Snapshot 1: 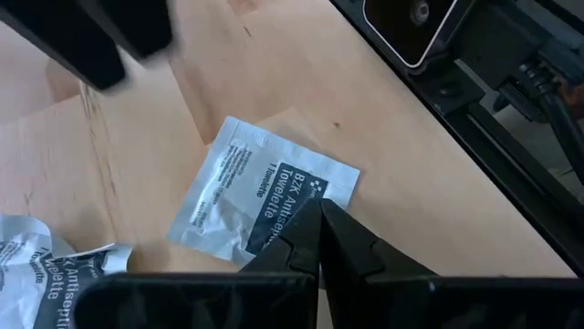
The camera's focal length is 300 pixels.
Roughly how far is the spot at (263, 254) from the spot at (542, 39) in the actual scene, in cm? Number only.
10.9

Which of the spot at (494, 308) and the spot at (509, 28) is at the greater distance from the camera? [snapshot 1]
spot at (509, 28)

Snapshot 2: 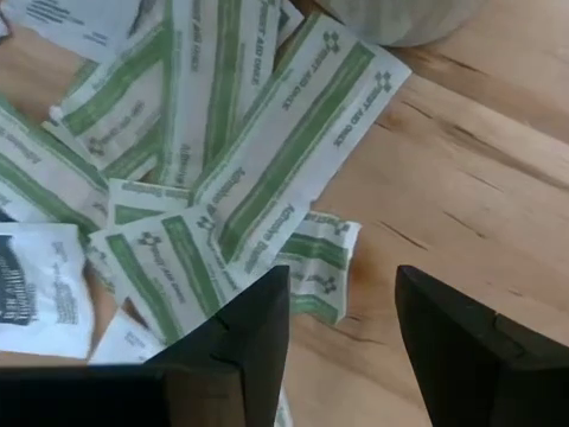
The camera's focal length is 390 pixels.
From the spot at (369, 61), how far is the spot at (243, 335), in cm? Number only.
8.8

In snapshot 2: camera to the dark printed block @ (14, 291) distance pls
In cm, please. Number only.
15.1

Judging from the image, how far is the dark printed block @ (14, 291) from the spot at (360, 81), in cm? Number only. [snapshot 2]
14.7

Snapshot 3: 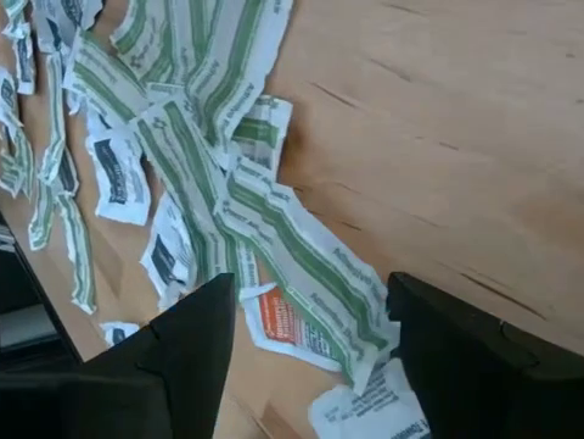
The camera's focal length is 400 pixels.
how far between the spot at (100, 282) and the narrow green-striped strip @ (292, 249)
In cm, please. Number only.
18.1

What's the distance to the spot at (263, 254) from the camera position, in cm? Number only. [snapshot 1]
6.7

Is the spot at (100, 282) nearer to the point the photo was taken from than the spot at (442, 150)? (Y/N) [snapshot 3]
N

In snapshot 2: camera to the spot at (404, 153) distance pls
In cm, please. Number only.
11.6

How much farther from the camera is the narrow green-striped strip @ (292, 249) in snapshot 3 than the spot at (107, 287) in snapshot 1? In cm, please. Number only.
9.3

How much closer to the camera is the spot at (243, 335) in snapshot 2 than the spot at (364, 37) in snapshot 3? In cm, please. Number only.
3.8

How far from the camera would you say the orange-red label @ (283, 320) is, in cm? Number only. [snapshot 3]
13.8

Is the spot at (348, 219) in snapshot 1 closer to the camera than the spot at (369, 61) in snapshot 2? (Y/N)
Y

